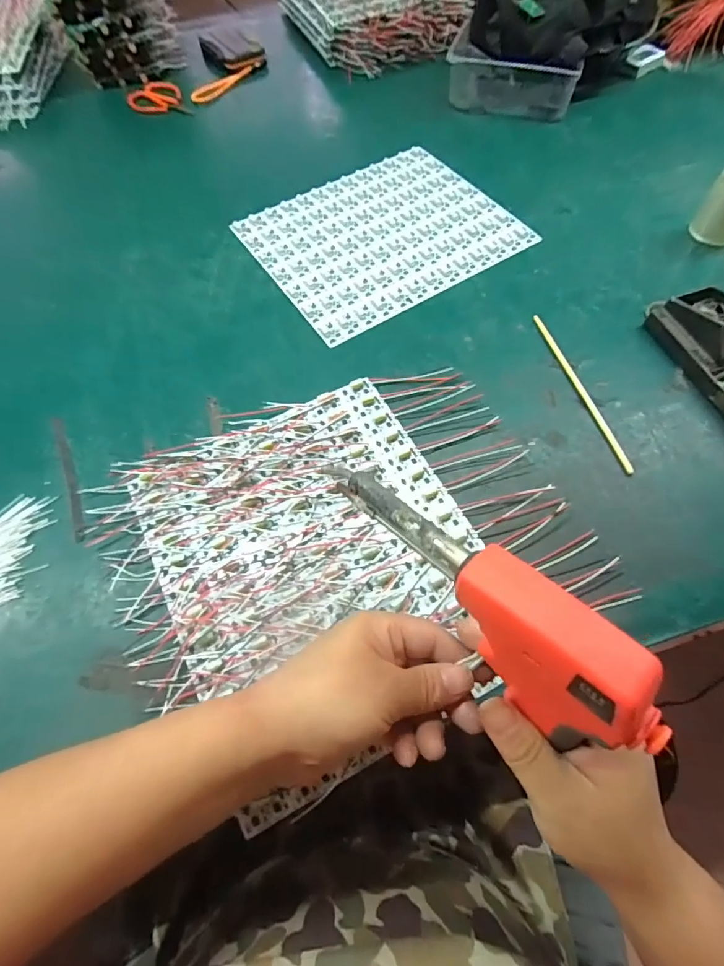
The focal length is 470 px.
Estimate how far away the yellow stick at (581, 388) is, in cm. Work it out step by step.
Edges: (534, 315), (632, 475)
Actual size ≈ 17.7 cm
Apparent size = √((632 - 534)² + (475 - 315)²) = 188 px
Depth = focal length × actual size / apparent size = 470 × 17.7 / 188 = 44.2 cm
